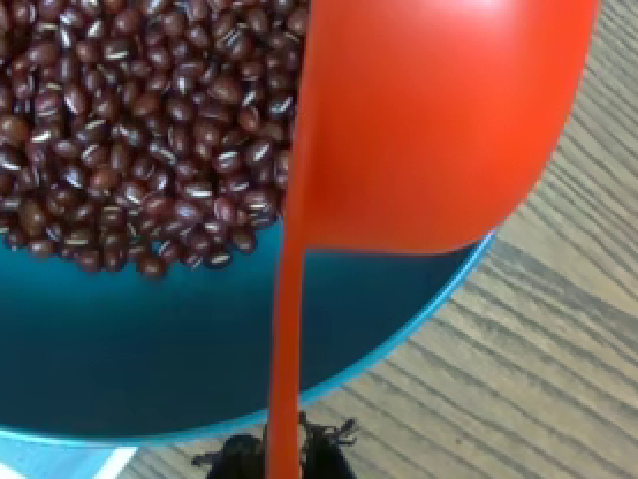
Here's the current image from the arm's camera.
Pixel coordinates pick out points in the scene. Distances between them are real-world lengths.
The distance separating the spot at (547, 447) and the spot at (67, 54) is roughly 20.2 cm.
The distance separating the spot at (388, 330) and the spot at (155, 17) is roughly 9.3 cm.
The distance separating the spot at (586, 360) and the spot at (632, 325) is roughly 2.0 cm.
